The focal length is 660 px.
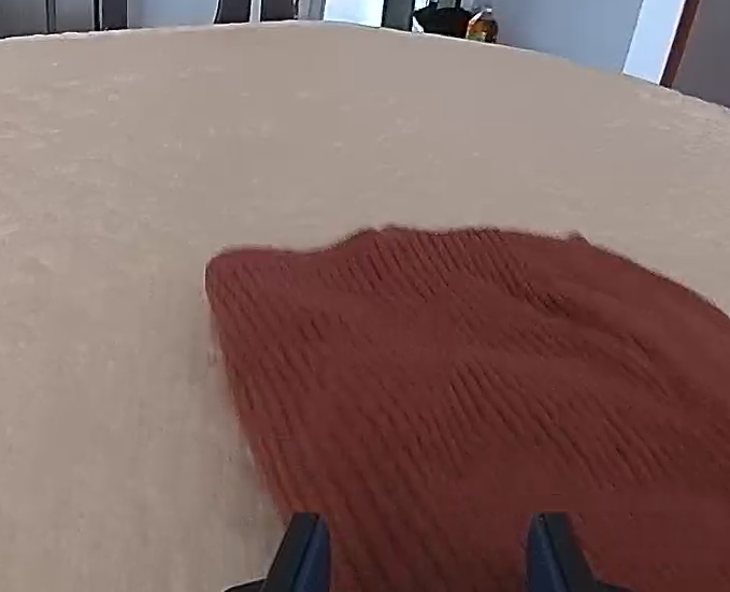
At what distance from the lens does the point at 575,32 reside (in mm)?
2588

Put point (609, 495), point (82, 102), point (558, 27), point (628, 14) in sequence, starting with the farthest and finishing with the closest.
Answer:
point (558, 27)
point (628, 14)
point (82, 102)
point (609, 495)

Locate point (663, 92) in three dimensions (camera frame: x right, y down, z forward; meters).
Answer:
(0.312, -0.222, 0.628)

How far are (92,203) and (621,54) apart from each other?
247.2 centimetres

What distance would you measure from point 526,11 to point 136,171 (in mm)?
3097

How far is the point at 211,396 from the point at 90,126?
0.798 feet

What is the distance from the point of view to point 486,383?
0.184 m

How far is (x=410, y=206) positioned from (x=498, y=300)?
11.9 centimetres

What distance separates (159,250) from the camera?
0.278 m

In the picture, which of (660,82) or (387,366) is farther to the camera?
(660,82)

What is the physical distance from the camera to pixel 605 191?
0.390 m

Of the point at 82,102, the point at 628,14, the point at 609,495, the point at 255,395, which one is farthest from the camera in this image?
the point at 628,14

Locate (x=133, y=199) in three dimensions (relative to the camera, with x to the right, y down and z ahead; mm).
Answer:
(-114, -49, 311)

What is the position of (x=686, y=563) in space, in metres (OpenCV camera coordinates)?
(0.080, 0.067, 0.142)

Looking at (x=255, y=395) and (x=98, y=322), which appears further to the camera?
(x=98, y=322)

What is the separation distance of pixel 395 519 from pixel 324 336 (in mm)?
68

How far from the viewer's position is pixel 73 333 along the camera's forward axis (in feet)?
0.756

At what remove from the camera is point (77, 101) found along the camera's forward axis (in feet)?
1.330

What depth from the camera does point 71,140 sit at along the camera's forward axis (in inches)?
14.12

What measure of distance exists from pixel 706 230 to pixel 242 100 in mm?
314

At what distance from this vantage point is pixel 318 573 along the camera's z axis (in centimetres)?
10.4

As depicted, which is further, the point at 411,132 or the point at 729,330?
the point at 411,132

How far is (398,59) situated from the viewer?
0.547 metres
